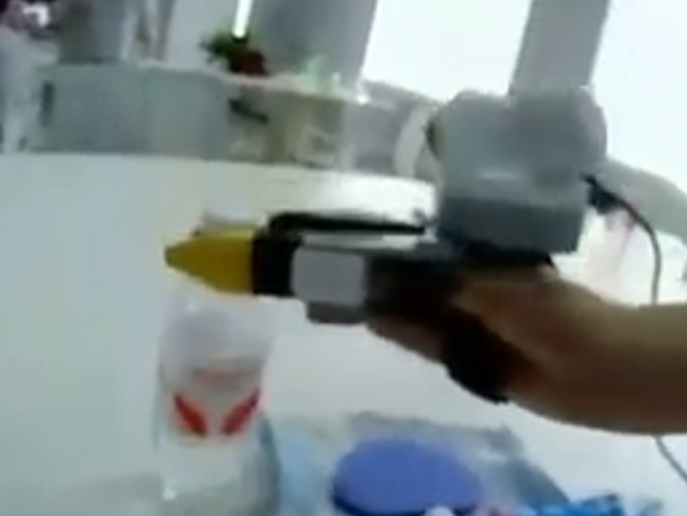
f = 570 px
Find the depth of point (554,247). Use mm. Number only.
228
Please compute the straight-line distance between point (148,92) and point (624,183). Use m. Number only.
2.262
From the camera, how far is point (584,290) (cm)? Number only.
23.9
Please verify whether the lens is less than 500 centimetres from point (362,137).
yep
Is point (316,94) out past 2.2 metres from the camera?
yep
